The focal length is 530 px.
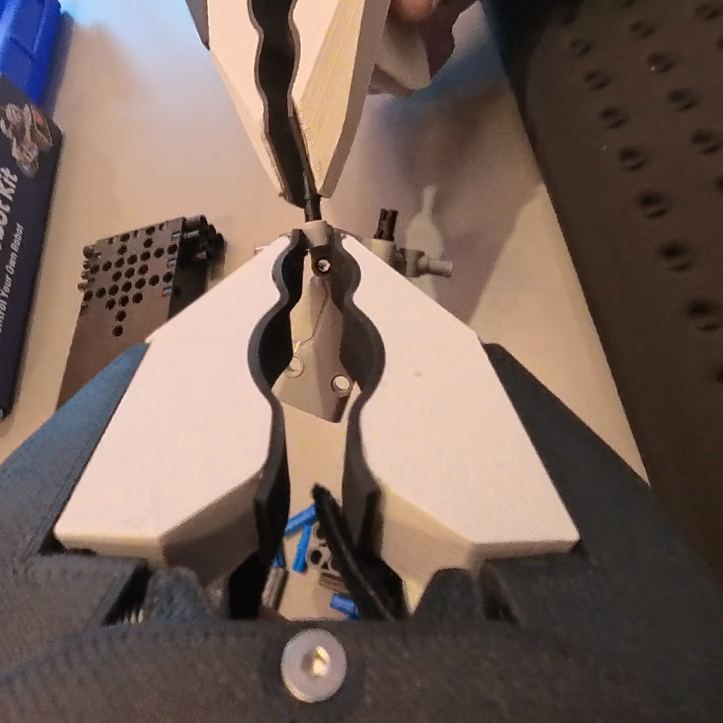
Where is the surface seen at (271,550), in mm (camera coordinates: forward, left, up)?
(196, 34, -65)

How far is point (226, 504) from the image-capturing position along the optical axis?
0.228 ft

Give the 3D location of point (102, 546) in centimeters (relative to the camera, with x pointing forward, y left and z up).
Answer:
(6.4, 3.1, -2.2)

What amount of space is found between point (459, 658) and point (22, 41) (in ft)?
1.610

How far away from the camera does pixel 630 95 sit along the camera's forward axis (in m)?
0.205

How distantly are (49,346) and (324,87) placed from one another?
0.772ft

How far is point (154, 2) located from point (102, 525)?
0.482m

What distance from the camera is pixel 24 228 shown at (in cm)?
30.7

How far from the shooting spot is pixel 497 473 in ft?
0.249

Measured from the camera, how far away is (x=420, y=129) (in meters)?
0.258

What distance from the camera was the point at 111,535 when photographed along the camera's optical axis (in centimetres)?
6.5

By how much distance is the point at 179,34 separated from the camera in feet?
1.196

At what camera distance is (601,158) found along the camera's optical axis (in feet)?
0.656

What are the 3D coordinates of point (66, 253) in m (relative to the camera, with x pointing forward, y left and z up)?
(0.312, 0.187, 0.069)

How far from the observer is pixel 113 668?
0.168 ft
